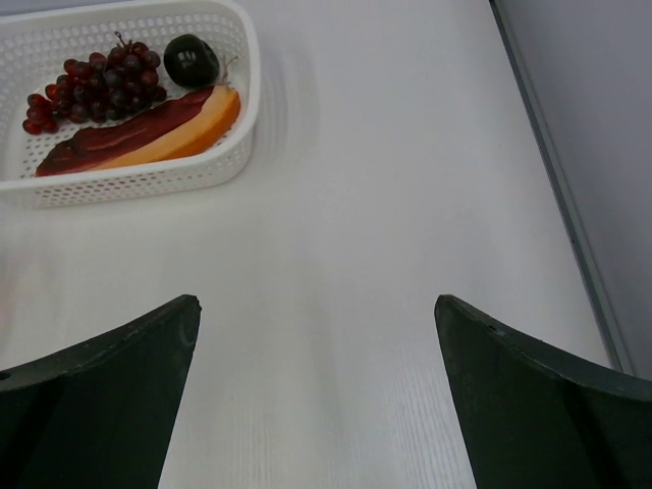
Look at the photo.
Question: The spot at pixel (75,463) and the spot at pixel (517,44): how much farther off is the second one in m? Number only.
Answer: 0.455

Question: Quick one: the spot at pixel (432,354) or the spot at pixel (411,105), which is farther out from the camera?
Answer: spot at pixel (411,105)

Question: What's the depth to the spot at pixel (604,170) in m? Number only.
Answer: 0.418

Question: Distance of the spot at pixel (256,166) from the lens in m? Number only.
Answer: 0.475

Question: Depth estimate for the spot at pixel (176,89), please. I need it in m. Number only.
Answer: 0.512

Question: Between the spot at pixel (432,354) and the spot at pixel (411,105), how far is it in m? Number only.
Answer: 0.303

